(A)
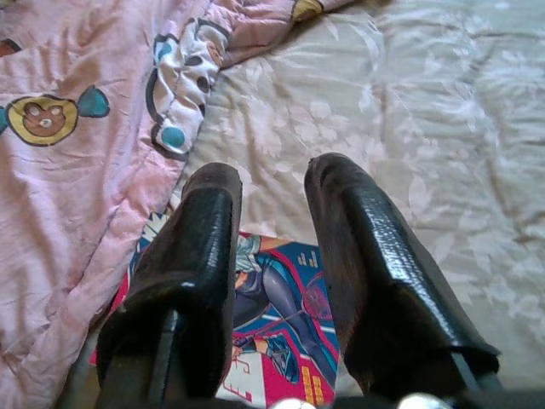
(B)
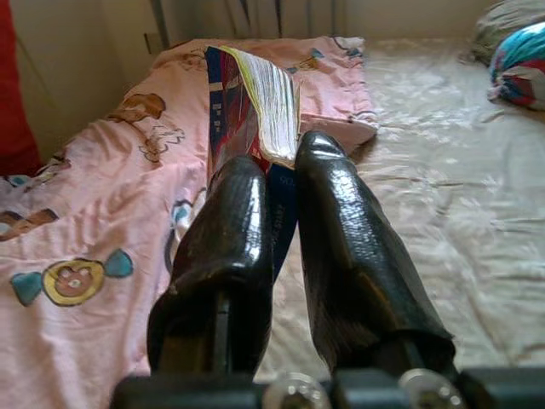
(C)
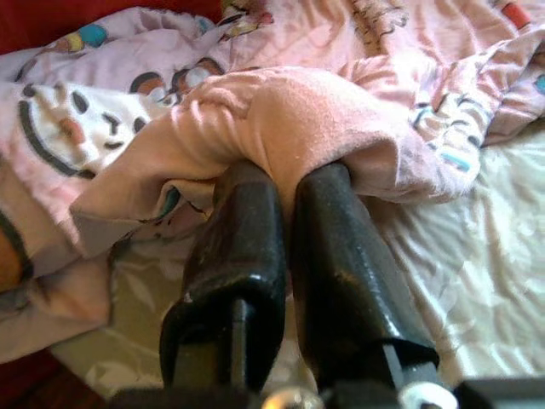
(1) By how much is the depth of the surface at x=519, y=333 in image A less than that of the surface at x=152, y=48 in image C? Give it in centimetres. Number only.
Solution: 20.6
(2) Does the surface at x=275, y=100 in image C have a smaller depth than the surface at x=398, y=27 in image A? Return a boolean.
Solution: True
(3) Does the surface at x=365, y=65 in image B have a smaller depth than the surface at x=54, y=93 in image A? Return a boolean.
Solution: False
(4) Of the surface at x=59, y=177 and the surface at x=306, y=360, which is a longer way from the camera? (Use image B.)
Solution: surface at x=59, y=177
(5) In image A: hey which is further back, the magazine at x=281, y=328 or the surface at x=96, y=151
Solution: surface at x=96, y=151
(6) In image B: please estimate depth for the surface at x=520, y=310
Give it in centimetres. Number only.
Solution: 42.7
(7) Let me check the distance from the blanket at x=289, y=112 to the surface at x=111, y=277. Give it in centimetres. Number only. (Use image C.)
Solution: 32.4
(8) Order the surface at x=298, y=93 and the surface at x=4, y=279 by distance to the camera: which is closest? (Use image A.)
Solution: surface at x=4, y=279
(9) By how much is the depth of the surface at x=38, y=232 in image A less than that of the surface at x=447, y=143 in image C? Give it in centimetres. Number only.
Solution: 7.3
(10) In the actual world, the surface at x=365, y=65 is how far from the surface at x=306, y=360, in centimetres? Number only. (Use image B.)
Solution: 95.2
